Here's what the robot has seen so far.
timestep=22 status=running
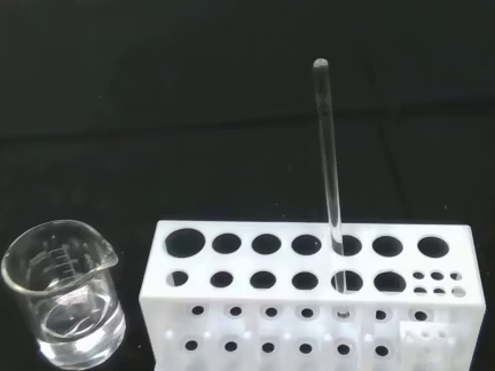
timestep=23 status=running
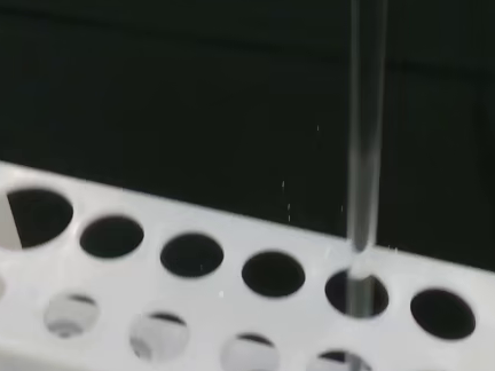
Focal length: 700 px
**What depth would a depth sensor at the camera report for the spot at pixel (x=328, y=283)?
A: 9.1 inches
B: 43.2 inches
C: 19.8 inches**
A

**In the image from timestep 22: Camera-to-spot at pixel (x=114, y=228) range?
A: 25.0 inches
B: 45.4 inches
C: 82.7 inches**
A

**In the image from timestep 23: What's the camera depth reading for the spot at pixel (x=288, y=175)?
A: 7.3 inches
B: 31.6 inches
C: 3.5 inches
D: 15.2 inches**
D

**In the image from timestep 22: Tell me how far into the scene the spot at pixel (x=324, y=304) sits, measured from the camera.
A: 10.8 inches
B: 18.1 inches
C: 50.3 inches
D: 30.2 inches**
B

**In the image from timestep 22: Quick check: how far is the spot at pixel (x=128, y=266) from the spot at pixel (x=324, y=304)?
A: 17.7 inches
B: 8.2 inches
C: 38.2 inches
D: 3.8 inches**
B

